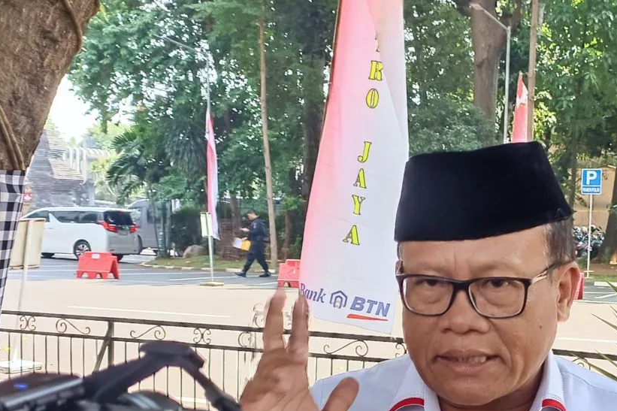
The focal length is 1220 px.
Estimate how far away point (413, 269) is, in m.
1.282
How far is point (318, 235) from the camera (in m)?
2.185
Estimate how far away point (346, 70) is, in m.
2.180
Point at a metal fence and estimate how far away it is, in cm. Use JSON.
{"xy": [209, 339], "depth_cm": 300.3}
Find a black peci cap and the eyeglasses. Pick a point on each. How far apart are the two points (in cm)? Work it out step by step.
Black peci cap: at (477, 194), depth ≈ 127.2 cm
Eyeglasses: at (476, 292), depth ≈ 126.7 cm
Gap in the image plane ≈ 10.2 cm
Depth gap = 127.2 − 126.7 = 0.5 cm
Straight-line distance = √(gap in the image plane² + depth gap²) = √(10.2² + 0.5²) = 10.2 cm
